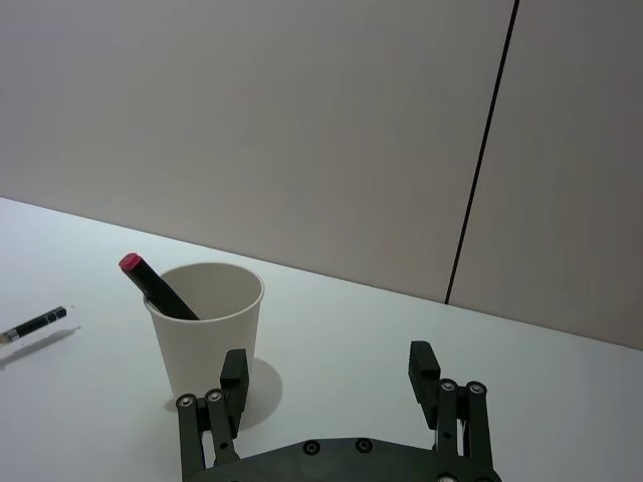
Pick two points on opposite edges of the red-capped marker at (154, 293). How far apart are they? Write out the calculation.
True size ≈ 1.8 cm
Edges: (147, 301), (166, 282)
Size in pixels = √((166 - 147)² + (301 - 282)²) = 27 px
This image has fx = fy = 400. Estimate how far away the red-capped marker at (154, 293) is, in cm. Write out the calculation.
Depth = focal length · true size / size in pixels = 400 · 1.8 / 27 = 26.7 cm
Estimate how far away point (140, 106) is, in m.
0.55
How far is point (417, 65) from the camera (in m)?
0.42
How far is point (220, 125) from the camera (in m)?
0.52
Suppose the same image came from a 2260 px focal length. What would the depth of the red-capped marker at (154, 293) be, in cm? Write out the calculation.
Depth = focal length · true size / size in pixels = 2260 · 1.8 / 27 = 150.7 cm
